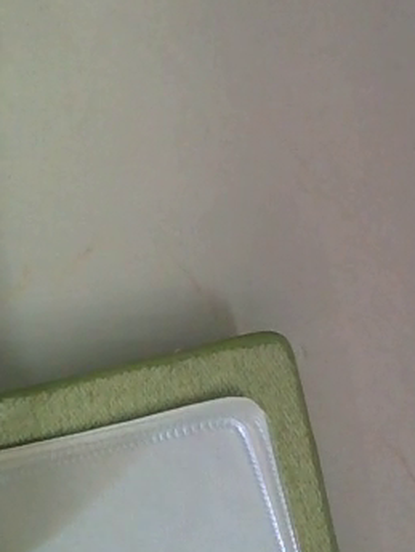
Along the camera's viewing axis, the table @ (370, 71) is 0.11 m out.
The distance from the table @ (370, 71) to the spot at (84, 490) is 0.09 m.
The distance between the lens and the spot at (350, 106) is 0.11 m.
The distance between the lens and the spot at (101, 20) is 0.11 m.
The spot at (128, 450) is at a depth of 0.11 m.
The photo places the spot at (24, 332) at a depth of 0.11 m.
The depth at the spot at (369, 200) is 0.11 m.
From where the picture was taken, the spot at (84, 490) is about 0.11 m away.
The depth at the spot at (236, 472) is 0.11 m.
